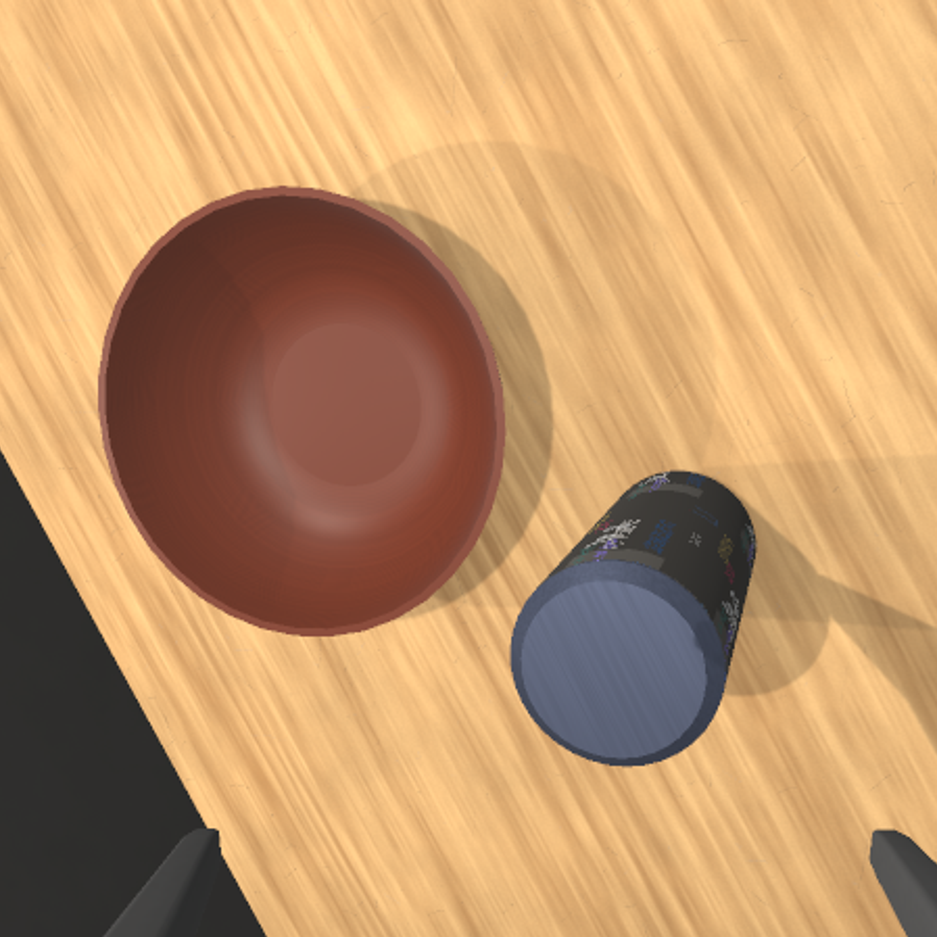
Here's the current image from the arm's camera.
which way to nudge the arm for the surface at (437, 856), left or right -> left
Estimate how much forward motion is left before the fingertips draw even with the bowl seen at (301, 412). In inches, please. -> 12.4 in
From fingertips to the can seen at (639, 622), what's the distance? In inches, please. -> 6.0 in
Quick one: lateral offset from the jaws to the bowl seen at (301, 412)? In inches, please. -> 3.0 in to the left
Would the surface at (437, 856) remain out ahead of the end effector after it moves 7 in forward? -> yes
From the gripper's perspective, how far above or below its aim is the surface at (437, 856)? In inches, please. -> 8.3 in down
